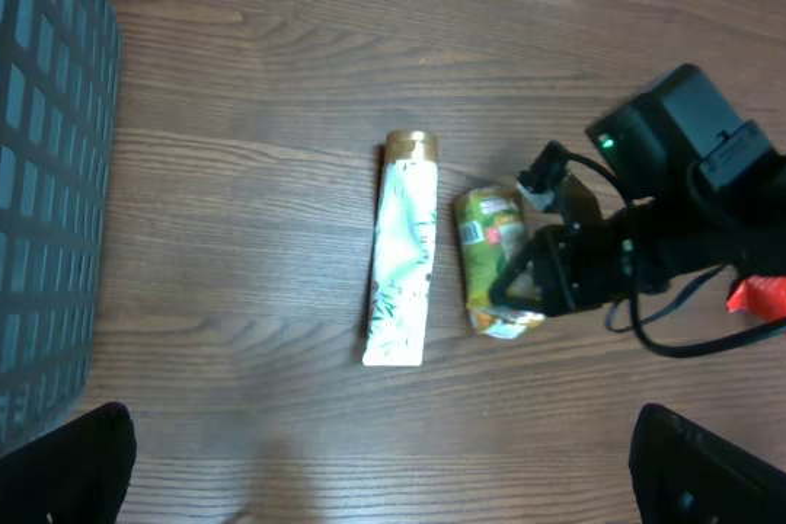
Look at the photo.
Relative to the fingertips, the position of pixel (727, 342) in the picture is higher.
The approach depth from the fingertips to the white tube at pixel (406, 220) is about 32 cm.
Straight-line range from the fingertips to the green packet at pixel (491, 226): 35 cm.
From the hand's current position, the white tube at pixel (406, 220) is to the right.
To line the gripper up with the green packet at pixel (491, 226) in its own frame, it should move 10 cm to the right and 8 cm down.
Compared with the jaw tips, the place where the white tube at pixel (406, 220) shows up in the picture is higher.
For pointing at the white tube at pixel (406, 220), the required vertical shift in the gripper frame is down.
